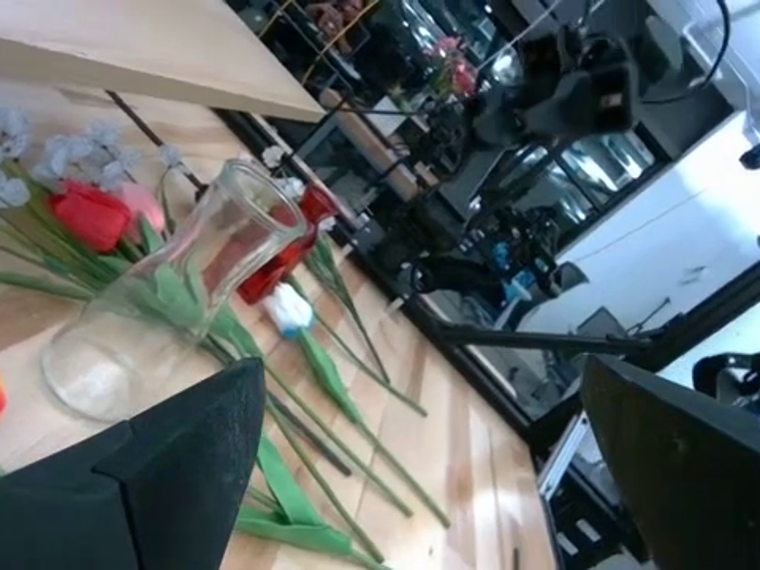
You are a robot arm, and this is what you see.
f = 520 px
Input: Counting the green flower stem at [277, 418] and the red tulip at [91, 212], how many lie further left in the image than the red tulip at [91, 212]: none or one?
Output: None
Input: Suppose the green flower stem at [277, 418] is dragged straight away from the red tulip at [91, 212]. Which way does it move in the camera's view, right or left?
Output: Right
